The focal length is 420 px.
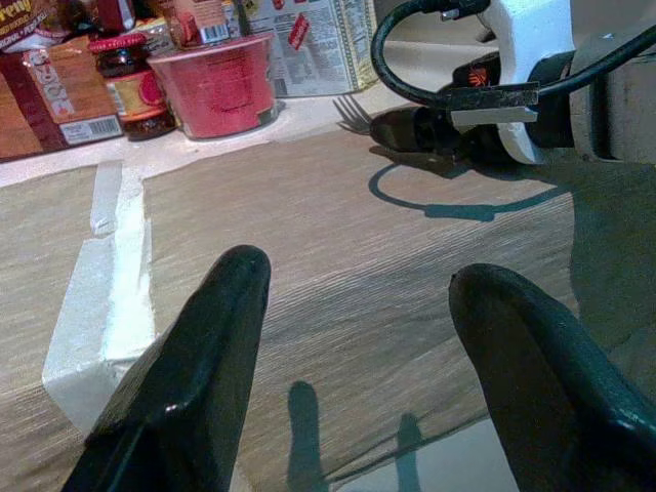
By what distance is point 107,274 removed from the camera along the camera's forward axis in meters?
0.222

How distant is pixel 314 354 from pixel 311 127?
0.884 feet

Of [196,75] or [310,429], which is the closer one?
[310,429]

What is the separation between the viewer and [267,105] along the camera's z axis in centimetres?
44.0

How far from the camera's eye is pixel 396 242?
0.669 feet

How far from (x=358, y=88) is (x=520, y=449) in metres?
0.485

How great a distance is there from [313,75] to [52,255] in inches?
14.64

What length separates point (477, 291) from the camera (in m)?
0.092

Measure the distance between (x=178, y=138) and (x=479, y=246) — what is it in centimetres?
37.9

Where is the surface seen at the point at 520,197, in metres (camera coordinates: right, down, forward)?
(0.103, -0.025, 0.224)

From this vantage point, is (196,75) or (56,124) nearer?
(196,75)

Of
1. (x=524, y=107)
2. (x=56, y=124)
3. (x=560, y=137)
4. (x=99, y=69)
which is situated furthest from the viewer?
(x=56, y=124)

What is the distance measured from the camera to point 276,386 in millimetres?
198

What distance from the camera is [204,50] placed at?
15.06 inches

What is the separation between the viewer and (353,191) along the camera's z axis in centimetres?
26.2

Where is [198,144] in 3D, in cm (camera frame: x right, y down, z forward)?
(-14.0, -10.6, 43.7)

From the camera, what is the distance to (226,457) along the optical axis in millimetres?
73

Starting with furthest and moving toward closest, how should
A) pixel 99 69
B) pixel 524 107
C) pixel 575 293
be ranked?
pixel 99 69
pixel 575 293
pixel 524 107

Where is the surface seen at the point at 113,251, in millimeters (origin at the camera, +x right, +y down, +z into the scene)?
(-129, 5, 244)

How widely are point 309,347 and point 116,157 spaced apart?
0.360 meters

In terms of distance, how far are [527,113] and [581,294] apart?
162 mm

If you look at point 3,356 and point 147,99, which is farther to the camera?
point 147,99

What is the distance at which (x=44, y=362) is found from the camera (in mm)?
167
